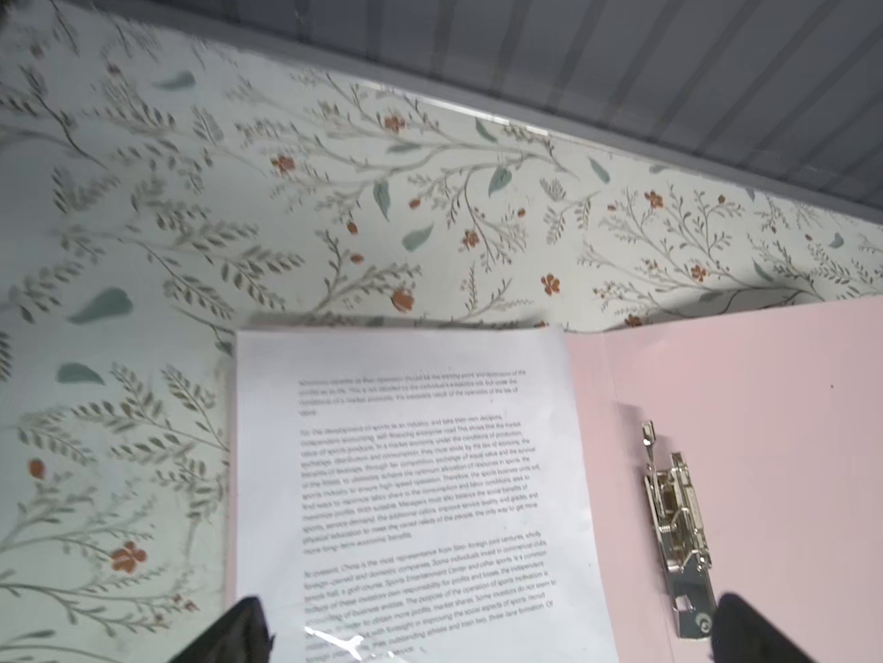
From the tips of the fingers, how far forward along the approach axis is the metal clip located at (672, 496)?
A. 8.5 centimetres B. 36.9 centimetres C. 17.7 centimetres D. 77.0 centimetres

C

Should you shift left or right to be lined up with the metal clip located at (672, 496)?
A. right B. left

A

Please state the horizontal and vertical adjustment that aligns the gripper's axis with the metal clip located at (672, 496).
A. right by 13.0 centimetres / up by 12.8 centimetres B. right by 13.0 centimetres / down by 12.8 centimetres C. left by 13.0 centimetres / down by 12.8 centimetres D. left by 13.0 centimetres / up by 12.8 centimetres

B

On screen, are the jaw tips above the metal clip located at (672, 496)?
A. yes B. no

B

